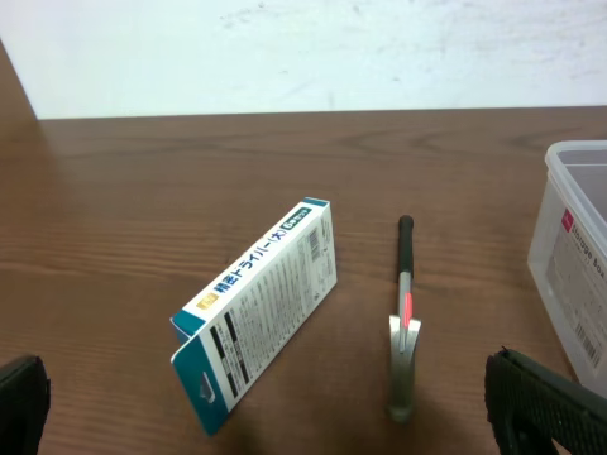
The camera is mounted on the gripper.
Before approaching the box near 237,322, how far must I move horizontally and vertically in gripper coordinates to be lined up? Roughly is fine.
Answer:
0.02 meters to the left and 0.08 meters down
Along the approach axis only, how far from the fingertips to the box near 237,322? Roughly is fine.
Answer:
0.11 meters
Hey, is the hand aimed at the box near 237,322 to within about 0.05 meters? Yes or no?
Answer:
no
